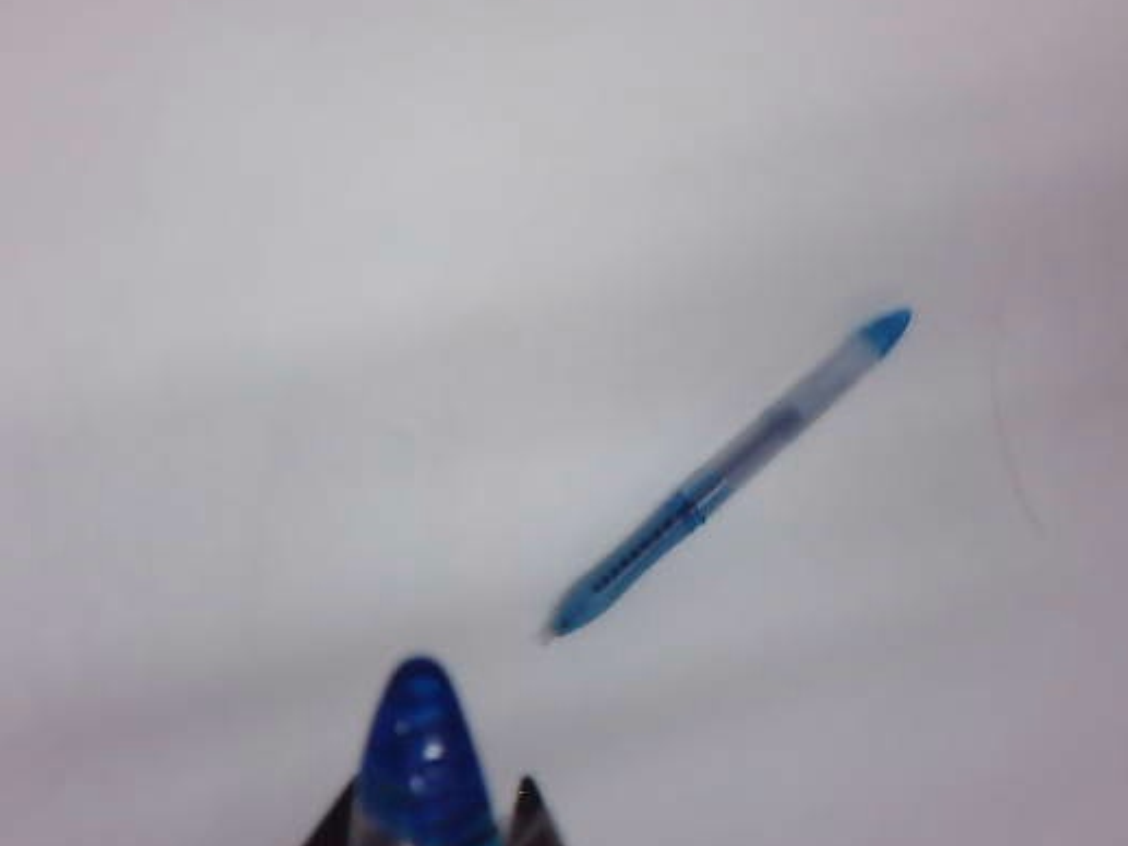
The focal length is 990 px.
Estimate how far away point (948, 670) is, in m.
0.278
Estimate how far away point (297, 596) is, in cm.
25.0
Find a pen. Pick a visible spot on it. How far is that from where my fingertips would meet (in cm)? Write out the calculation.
Where the fingertips would meet: pixel (440, 817), depth ≈ 9.5 cm
Pen: pixel (865, 347), depth ≈ 28.2 cm
Ahead = object depth - fingertip depth = 28.2 - 9.5 = 18.7 cm
Right of the fingertips ≈ 10.2 cm
Down from the fingertips ≈ -5.9 cm
Distance = √(ahead² + right² + down²) = √(18.7² + 10.2² + (-5.9)²) = 22.1 cm
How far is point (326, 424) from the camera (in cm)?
25.5
